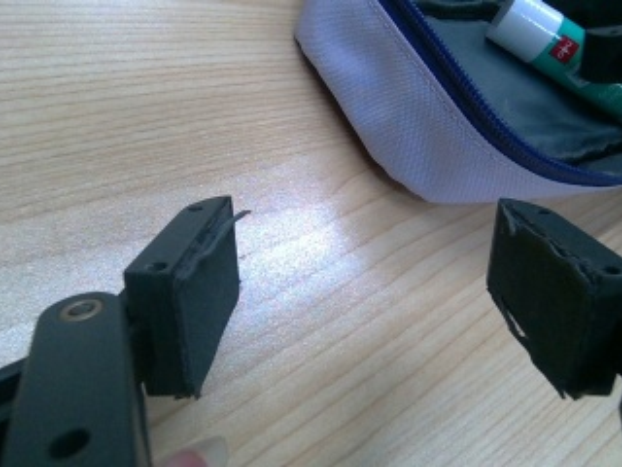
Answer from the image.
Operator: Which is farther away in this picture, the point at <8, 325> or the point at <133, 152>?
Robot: My answer is the point at <133, 152>.
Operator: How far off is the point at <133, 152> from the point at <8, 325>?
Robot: That's roughly 5.3 cm.
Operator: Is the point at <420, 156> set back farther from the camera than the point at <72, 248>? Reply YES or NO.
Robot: YES.
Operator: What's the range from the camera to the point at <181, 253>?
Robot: Roughly 7.2 cm from the viewpoint.
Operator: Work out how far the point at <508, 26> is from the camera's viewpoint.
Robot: The point at <508, 26> sits about 19.7 cm away.
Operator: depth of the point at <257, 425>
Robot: 10.2 cm.
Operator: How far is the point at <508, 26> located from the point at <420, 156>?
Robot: Just about 11.8 cm.
